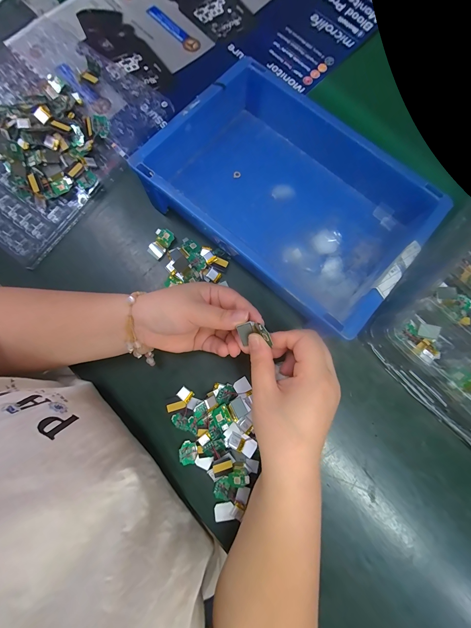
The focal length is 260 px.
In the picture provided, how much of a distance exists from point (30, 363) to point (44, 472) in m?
0.152

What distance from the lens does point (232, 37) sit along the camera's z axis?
41.6 cm

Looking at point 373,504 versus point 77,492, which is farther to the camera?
point 373,504

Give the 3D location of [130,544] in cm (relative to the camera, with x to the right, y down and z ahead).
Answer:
(-7.4, 16.2, 18.0)

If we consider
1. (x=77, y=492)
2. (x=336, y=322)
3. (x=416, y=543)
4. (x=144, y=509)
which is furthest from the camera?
(x=416, y=543)

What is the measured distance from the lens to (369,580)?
0.923 ft

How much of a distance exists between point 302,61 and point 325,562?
0.682 meters

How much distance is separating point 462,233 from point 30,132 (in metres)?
0.546

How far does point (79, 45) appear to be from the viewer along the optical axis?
384 mm

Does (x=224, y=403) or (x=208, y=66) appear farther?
(x=208, y=66)

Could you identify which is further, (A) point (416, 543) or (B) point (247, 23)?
(B) point (247, 23)

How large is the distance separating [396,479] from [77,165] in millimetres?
551

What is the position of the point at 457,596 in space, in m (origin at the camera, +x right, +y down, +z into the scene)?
(0.235, 0.299, 0.273)

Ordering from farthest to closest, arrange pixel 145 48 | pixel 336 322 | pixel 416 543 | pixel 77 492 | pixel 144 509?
pixel 145 48 → pixel 416 543 → pixel 336 322 → pixel 144 509 → pixel 77 492

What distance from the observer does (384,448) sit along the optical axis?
0.988ft

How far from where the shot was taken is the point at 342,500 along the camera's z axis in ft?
0.961

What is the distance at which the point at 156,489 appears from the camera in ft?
0.781

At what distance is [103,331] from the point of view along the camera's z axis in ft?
0.849

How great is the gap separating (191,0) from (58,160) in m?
0.365

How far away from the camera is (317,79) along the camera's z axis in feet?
1.325

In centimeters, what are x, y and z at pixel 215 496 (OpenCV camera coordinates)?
(-2.3, 20.5, 29.1)

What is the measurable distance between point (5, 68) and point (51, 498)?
0.562 m

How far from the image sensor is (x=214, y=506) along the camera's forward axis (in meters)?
0.290
